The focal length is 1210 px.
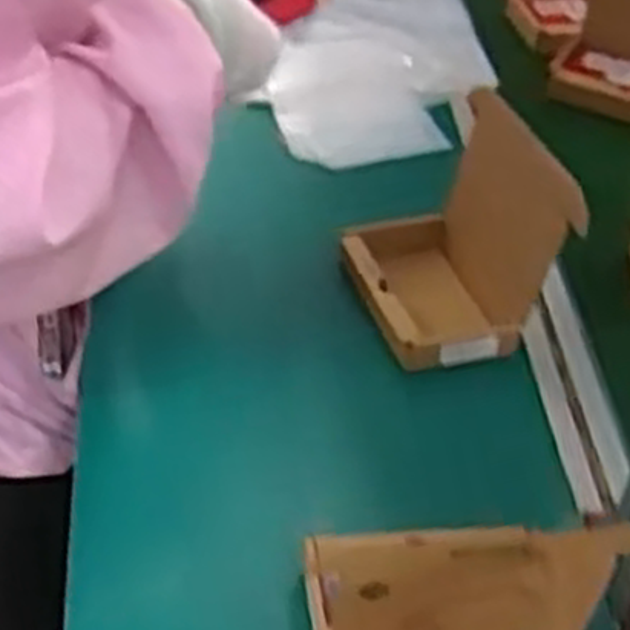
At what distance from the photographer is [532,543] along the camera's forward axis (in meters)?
0.571

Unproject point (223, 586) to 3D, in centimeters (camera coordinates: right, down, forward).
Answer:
(-5.6, 16.9, 74.3)

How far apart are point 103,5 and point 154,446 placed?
0.321 m

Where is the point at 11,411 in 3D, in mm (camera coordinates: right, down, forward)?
(-206, 65, 812)

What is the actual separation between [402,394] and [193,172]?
0.241m

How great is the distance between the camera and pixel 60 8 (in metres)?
0.688

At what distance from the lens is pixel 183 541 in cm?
79.1

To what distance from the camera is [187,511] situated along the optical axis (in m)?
0.817

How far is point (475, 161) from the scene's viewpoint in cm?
92.2

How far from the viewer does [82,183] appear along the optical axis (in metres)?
0.650

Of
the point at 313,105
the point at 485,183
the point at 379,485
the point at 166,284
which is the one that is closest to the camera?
the point at 379,485

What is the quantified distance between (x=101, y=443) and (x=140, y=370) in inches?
3.05

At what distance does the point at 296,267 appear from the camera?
981mm

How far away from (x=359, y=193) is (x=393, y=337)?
224 millimetres

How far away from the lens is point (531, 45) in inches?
49.46

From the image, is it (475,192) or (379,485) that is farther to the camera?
(475,192)

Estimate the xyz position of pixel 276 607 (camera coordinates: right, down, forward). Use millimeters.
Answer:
(-22, 173, 709)

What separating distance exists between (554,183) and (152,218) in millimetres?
290

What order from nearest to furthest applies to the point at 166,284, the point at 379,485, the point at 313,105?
the point at 379,485 < the point at 166,284 < the point at 313,105

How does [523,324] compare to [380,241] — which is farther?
[380,241]

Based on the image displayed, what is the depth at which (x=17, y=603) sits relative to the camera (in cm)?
85.7

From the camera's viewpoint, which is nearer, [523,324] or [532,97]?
[523,324]

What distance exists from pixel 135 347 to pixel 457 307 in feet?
0.843
